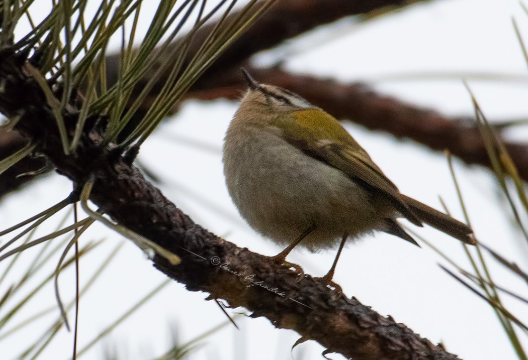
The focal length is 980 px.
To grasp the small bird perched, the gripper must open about 4 centimeters.
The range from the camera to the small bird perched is 28 centimeters.
